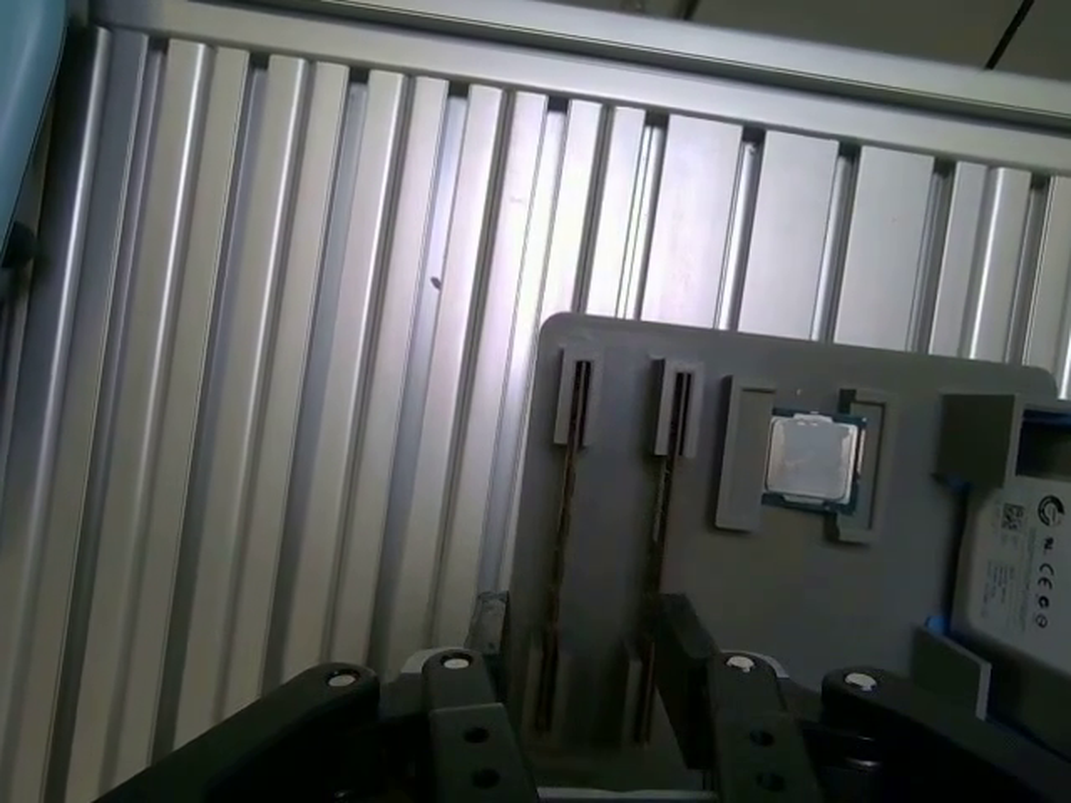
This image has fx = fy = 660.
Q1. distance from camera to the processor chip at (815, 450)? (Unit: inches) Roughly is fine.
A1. ~10 in

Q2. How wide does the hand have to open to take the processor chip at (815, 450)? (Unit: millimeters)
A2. ~32 mm

